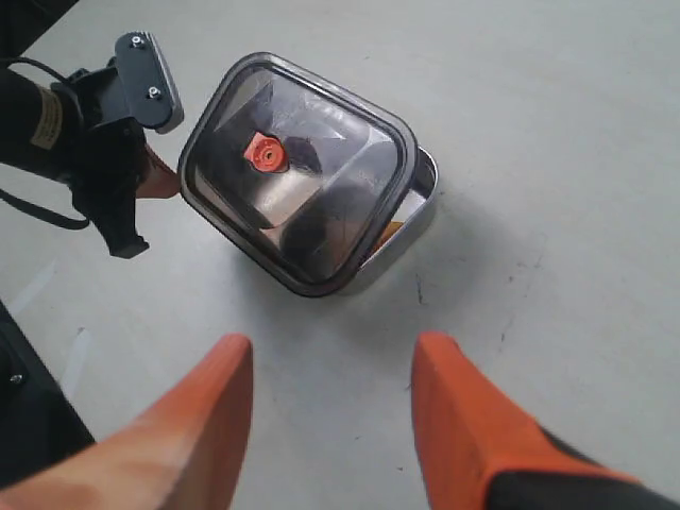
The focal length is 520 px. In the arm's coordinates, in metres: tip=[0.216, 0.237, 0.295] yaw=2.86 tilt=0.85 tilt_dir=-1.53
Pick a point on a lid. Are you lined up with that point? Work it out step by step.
Lid: pixel (299, 169)
Spot straight below the gripper: (474, 446)
Offset right in the picture ≈ -0.122 m
Offset up in the picture ≈ 0.225 m
Picture right, in the arm's axes = (cos(yaw), sin(yaw)) = (cos(2.86), sin(2.86)) = (-0.961, 0.278)
Picture up, in the arm's axes = (-sin(yaw), cos(yaw)) = (-0.278, -0.961)
Move = offset right × picture right + offset up × picture up = -0.122 × (-0.961, 0.278) + 0.225 × (-0.278, -0.961) = (0.055, -0.250) m
New position = tip + move = (0.216, 0.237) + (0.055, -0.250) = (0.271, -0.013) m
Distance to move = √(0.055² + (-0.250)²) = 0.256 m
Lined up (within 0.02 m)? 0.256 ≥ 0.02, so no
